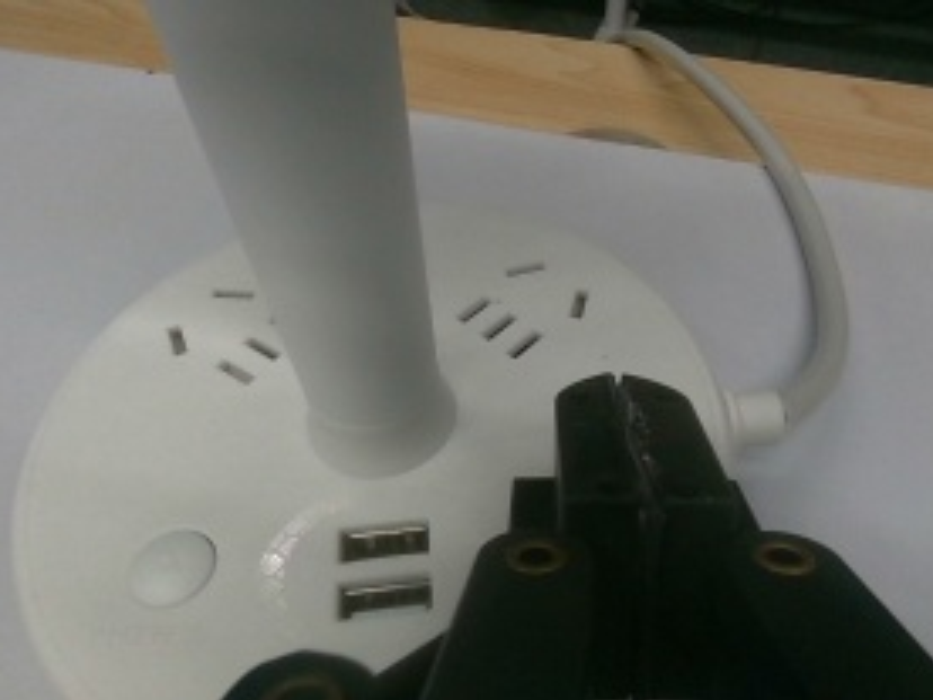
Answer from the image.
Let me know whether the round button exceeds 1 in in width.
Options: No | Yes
No
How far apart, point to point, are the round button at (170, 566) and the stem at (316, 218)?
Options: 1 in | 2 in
2 in
